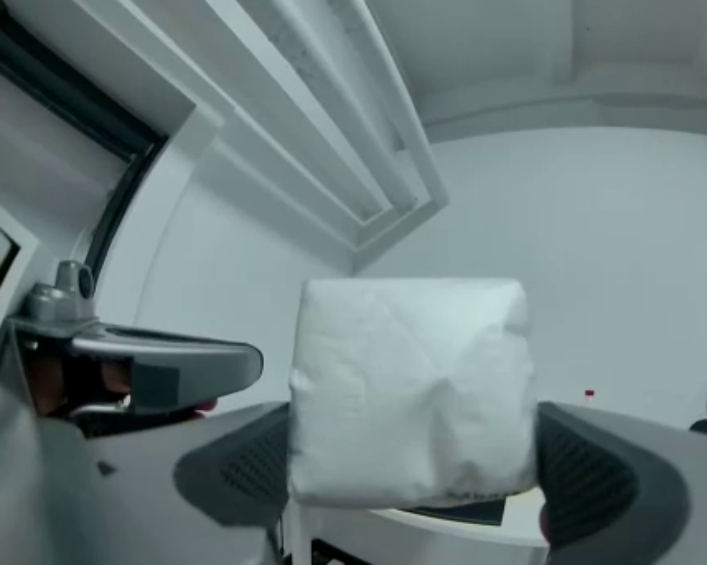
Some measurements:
> Tell me the distance between the camera and pixel [547, 160]. (in centimetres)
99.0 centimeters
> Pick the nearer of pixel [233, 88] and pixel [244, 378].
pixel [244, 378]
> Say the depth of pixel [228, 186]. (in centimetres)
87.2 centimeters
